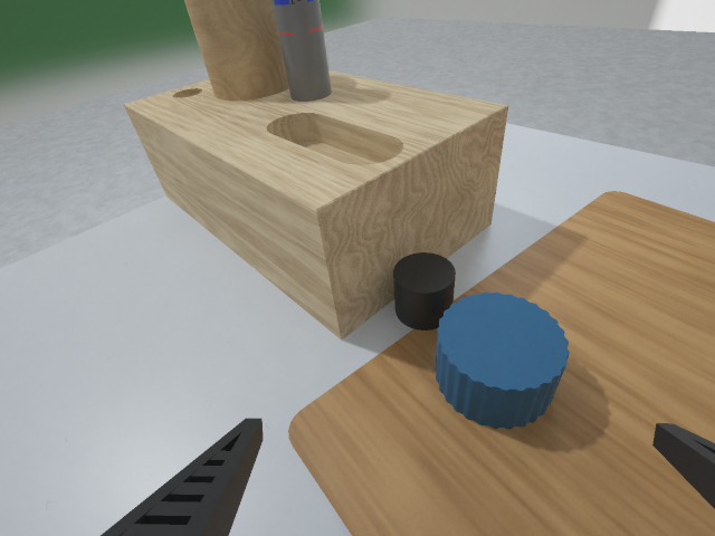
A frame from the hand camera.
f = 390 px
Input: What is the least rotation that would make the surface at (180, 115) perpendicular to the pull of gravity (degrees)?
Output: 0
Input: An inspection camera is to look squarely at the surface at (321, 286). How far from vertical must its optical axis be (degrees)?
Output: 90
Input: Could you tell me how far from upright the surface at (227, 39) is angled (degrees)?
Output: 0
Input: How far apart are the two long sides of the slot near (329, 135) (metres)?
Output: 0.031
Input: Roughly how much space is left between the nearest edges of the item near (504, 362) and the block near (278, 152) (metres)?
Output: 0.037
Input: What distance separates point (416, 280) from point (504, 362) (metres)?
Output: 0.052
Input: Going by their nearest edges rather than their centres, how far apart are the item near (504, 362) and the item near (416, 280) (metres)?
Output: 0.009
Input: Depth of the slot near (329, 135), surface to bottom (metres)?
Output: 0.016
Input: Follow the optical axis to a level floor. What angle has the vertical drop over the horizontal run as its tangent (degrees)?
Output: 40
